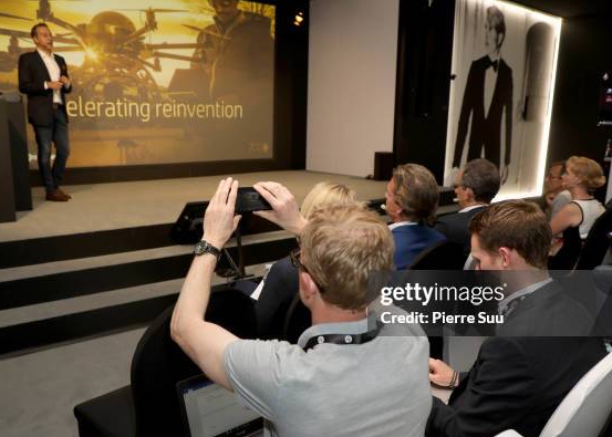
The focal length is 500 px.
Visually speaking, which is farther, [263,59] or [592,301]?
[263,59]

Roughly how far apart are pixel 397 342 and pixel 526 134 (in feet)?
30.1

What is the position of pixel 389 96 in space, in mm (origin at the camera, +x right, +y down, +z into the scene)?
(1164, -1708, 7092)

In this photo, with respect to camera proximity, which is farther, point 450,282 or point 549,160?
point 549,160

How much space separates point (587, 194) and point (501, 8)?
601 cm

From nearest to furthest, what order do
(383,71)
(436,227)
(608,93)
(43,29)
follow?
1. (436,227)
2. (43,29)
3. (608,93)
4. (383,71)

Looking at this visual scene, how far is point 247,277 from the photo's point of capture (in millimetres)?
3954

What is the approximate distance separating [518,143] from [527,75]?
1.17m

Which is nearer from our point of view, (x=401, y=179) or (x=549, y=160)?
(x=401, y=179)

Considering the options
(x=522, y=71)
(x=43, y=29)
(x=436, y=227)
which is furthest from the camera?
(x=522, y=71)

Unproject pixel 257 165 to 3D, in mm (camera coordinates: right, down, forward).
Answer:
(-759, -827, 7864)

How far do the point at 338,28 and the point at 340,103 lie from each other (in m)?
1.12

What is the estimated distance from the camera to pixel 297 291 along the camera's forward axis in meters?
1.75

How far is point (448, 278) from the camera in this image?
211cm

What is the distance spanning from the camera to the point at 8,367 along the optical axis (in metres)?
2.75

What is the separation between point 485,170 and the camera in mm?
2835

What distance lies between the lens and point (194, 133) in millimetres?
7114

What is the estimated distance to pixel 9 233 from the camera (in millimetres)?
3581

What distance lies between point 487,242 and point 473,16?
7.12 metres

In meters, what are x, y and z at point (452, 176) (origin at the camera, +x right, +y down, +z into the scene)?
(2.27, -0.65, 7.83)

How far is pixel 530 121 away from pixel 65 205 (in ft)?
25.7

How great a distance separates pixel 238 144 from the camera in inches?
300

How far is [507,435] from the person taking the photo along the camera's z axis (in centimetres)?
81
